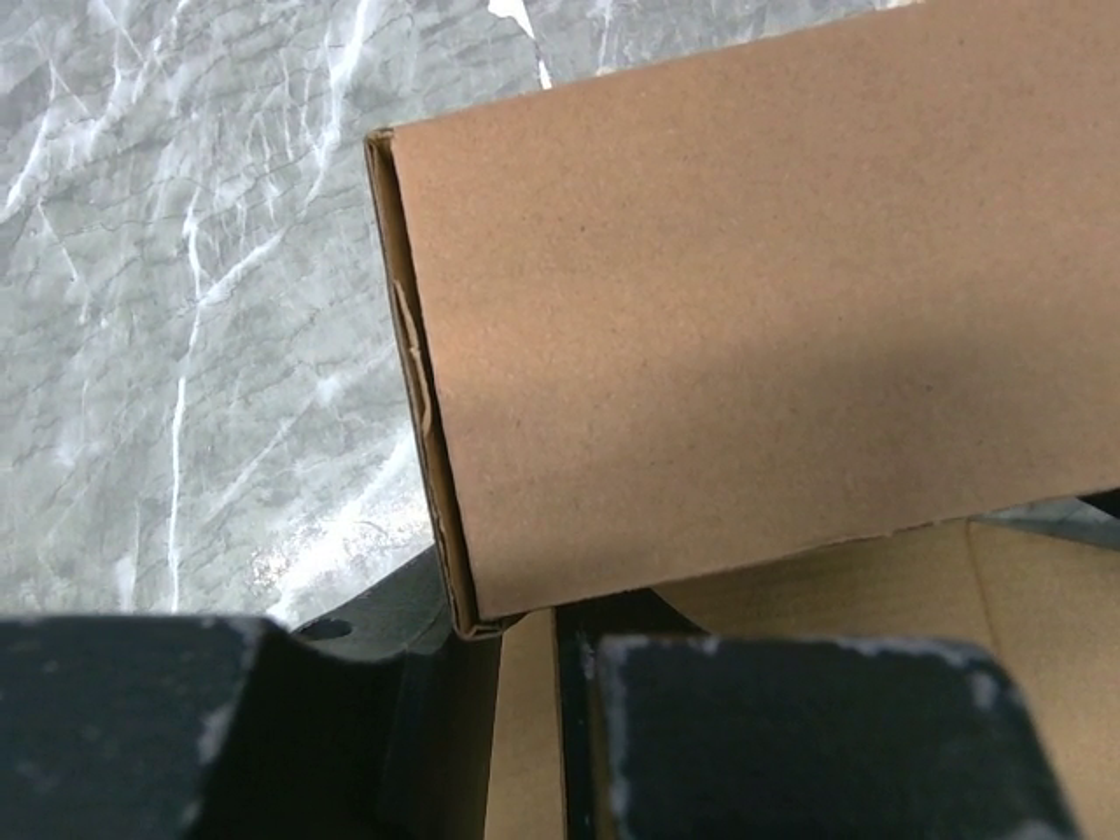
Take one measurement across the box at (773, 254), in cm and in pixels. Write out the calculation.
Physical span ≈ 5.8 cm
Edge pixels: (726, 49), (841, 542)
Span in pixels = √((841 - 726)² + (542 - 49)²) = 506 px
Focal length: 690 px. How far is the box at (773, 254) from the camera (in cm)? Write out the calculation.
Distance from the camera = focal length · physical span / span in pixels = 690 · 5.8 / 506 = 7.9 cm
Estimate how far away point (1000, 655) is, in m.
0.153
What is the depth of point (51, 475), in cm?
18.5
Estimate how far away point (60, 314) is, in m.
0.192
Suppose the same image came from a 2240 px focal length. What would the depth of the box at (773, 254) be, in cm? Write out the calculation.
Distance from the camera = focal length · physical span / span in pixels = 2240 · 5.8 / 506 = 25.7 cm
